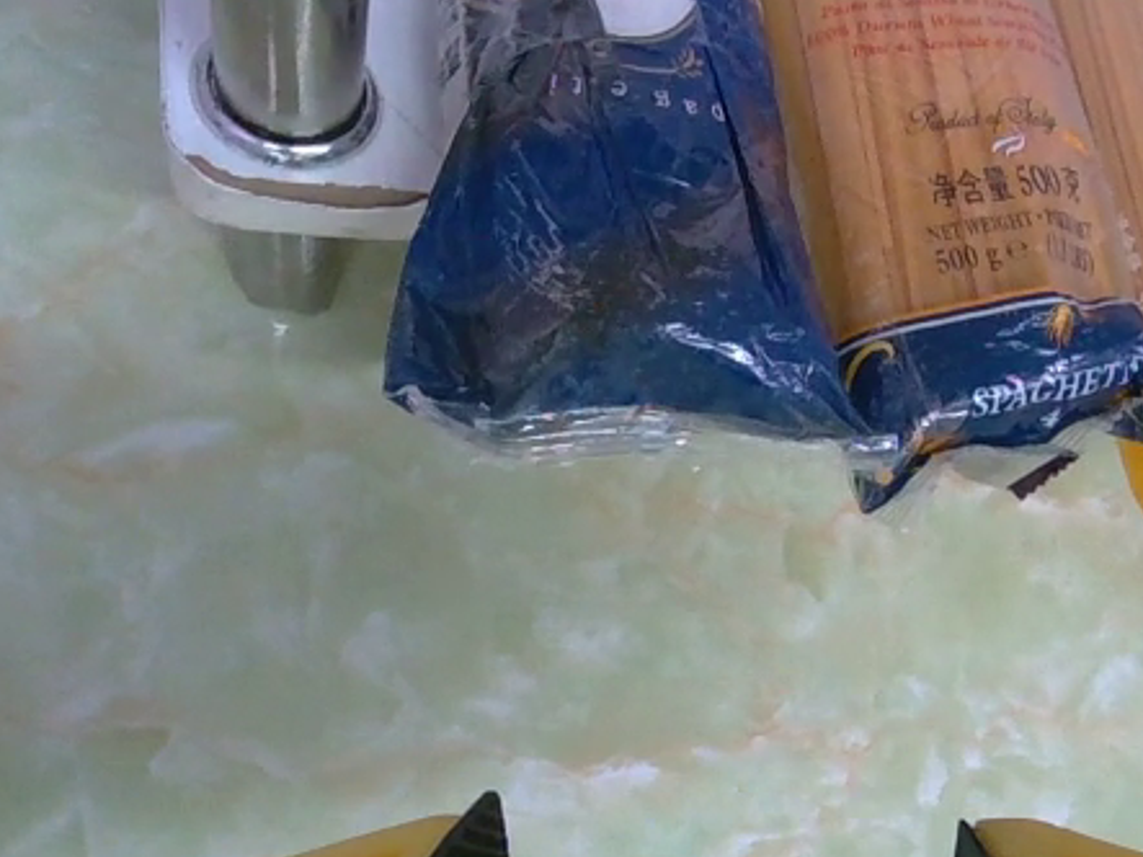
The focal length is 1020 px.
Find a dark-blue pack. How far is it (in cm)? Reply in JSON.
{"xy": [605, 292], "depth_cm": 15.6}
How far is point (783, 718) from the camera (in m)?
0.251
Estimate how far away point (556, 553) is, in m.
0.241
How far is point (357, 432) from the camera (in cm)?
23.2
